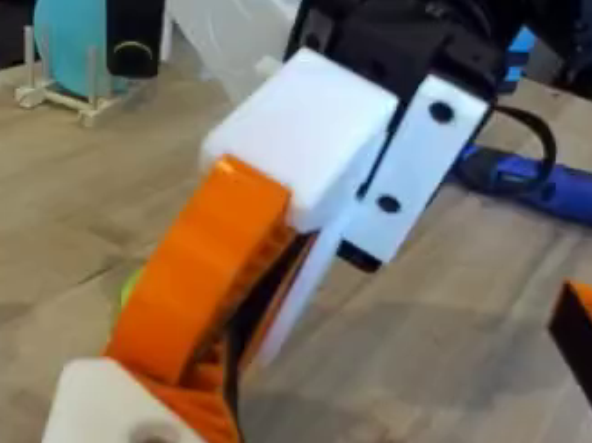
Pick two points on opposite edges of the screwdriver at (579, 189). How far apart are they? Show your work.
True size: about 4.6 cm
Opposite edges: (571, 222), (584, 171)
Size in pixels = sqrt((584 - 571)^2 + (222 - 171)^2) = 53 px
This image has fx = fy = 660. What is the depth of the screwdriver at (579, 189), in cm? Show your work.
Depth = focal length * true size / size in pixels = 660 * 4.6 / 53 = 57.3 cm
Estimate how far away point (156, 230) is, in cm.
49.3
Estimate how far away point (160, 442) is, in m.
0.14
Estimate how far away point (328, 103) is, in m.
0.17
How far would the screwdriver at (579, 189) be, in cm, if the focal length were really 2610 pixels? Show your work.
Depth = focal length * true size / size in pixels = 2610 * 4.6 / 53 = 226.5 cm
